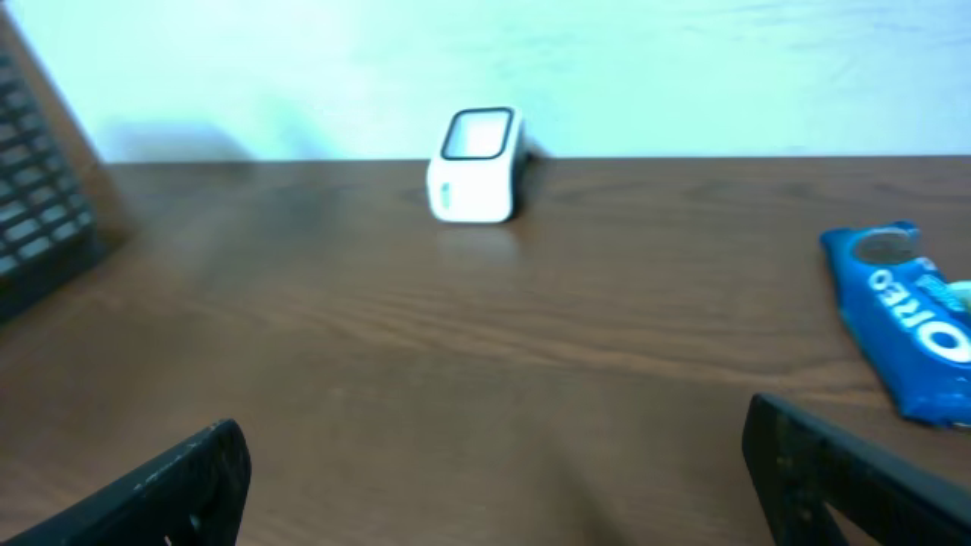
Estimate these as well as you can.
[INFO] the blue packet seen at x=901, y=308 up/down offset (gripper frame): down by 7.6 cm
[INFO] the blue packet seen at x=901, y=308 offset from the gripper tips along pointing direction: 19.6 cm
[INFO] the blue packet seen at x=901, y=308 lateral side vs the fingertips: right
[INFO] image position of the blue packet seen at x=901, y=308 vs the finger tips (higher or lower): higher
